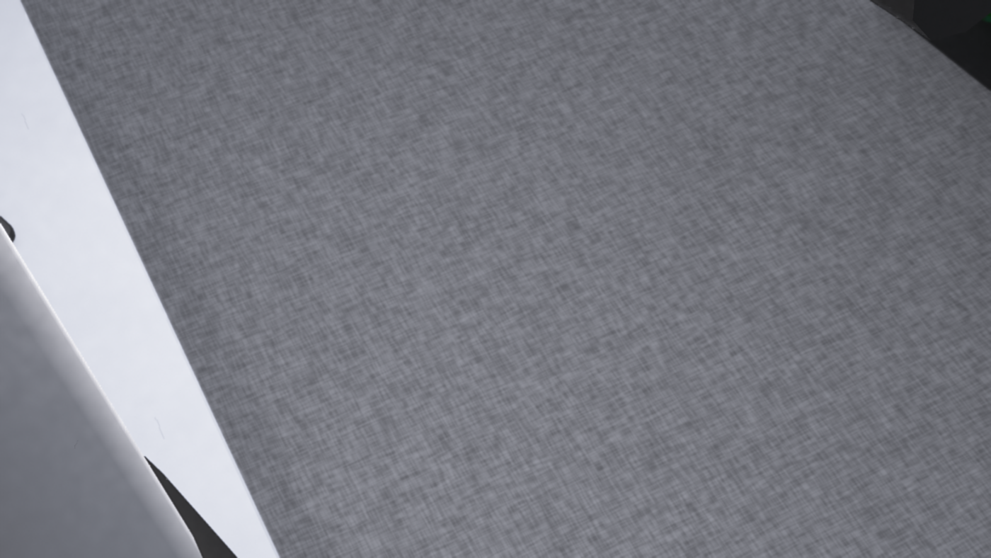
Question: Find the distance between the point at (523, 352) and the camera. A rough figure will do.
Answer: Roughly 1.8 m.

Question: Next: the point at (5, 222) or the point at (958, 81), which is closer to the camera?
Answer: The point at (5, 222).

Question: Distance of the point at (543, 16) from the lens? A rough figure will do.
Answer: Roughly 2.2 m.

